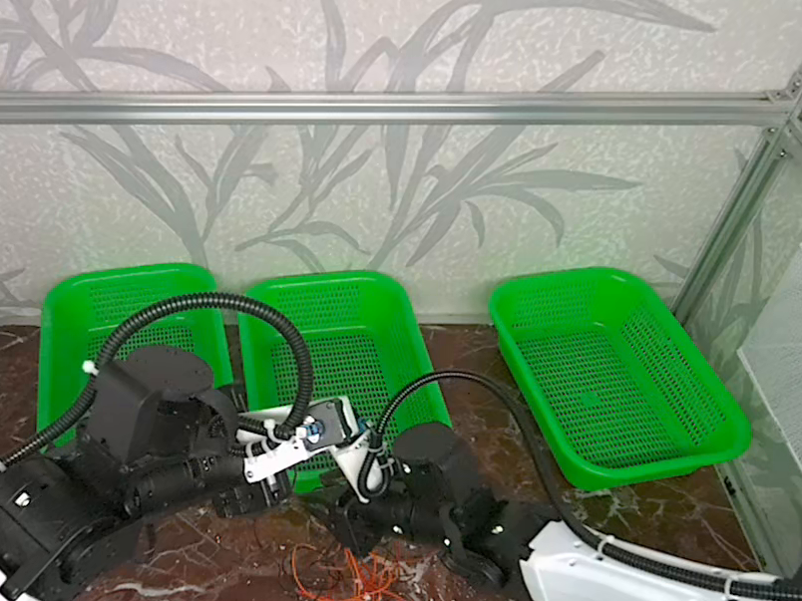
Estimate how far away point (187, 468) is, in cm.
51.6
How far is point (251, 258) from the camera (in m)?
1.19
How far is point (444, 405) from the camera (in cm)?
100.3
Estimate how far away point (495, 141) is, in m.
1.03
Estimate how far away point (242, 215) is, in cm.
112.5
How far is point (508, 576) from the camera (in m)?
0.62
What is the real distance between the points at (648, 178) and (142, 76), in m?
0.74
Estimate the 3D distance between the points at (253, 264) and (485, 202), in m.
0.37
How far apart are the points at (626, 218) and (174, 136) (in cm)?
69.9
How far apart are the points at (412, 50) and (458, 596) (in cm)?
69.6
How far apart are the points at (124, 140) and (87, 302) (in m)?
0.28
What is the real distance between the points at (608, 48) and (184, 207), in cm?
61.6
